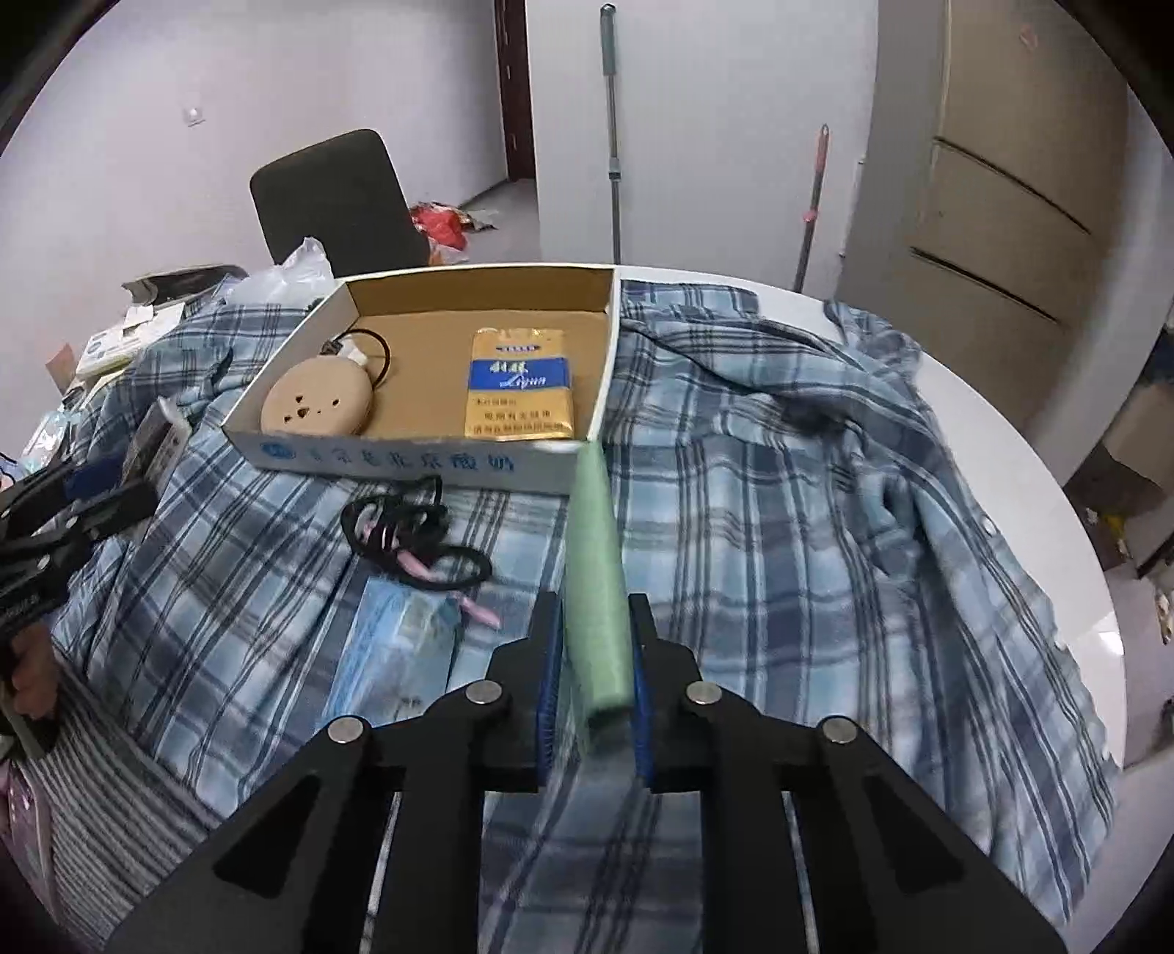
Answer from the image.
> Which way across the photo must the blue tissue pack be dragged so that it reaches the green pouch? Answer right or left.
right
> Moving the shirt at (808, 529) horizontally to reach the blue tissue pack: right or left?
left
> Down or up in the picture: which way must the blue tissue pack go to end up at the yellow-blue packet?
up
